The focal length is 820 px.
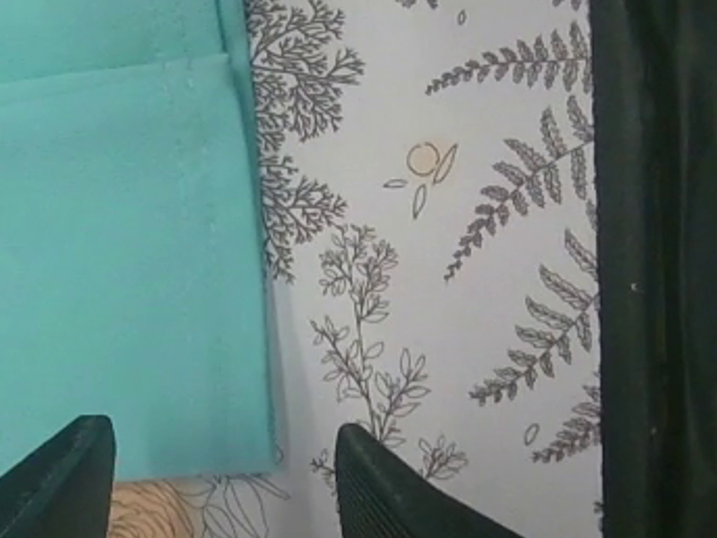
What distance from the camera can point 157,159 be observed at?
191mm

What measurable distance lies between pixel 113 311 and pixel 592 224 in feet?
0.37

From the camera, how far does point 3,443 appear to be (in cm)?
18.6

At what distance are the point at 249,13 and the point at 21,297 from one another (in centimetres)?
8.7

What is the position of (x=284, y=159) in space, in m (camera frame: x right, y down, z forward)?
(-0.018, -0.026, 0.196)

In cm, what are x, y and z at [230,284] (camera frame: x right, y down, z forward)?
(-3.0, 0.4, 18.9)

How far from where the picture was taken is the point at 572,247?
197mm

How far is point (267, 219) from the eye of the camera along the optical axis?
7.70 inches

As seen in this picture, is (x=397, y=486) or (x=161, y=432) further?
(x=161, y=432)

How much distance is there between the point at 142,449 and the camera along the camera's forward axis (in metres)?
0.19

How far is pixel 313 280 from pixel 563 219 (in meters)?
0.06

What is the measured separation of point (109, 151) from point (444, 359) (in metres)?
0.09

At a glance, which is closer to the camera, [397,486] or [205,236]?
[397,486]

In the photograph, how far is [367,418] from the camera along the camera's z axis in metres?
0.19

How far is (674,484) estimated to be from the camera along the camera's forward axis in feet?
0.64

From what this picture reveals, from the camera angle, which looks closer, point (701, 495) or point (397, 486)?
point (397, 486)

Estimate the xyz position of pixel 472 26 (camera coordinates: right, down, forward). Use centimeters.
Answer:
(2.5, -5.5, 19.9)

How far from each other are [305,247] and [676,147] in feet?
0.28

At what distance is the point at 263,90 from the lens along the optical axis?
196mm

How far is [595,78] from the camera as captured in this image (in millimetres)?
200

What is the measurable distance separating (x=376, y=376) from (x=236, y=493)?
0.04 meters
